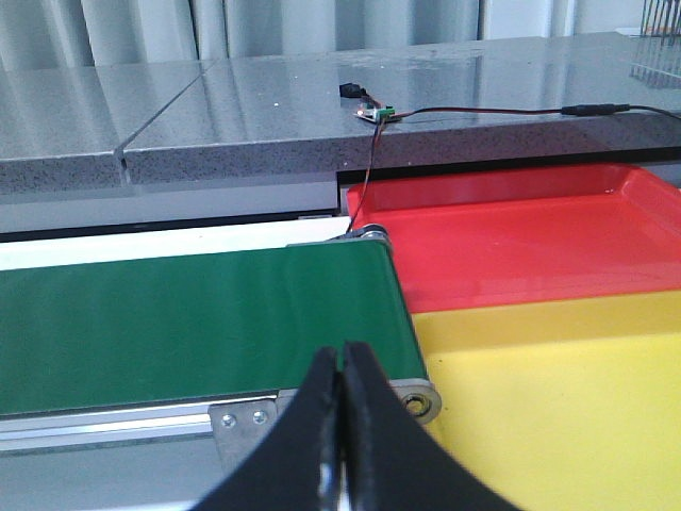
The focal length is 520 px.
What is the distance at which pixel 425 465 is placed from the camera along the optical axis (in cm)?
7.0

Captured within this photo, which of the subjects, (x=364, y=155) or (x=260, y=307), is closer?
(x=260, y=307)

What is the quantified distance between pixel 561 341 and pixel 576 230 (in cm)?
19.1

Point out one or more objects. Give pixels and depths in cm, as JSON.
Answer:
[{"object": "red tray", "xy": [511, 233], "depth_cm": 53.2}, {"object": "yellow tray", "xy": [553, 394], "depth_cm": 33.7}, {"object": "small circuit board", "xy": [375, 114], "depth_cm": 57.4}]

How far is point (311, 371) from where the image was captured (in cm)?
10.2

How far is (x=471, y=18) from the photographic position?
1.141 meters

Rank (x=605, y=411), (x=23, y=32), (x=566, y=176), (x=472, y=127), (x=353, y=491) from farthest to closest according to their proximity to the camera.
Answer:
(x=23, y=32)
(x=566, y=176)
(x=472, y=127)
(x=605, y=411)
(x=353, y=491)

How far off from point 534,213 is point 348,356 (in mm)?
511

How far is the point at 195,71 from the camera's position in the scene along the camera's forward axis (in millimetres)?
964

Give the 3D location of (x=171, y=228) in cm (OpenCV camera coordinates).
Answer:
(-19.0, -1.7, 60.3)

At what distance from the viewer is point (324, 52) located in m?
1.152

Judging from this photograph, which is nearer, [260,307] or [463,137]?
[260,307]

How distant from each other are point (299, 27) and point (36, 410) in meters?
1.044

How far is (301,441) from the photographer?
7.8 centimetres

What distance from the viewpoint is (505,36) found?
113.1cm

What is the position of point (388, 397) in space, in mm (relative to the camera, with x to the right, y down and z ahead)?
(9, 26, 90)

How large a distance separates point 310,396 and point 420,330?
29.2 centimetres

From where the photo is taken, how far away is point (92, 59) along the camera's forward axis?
3.709ft
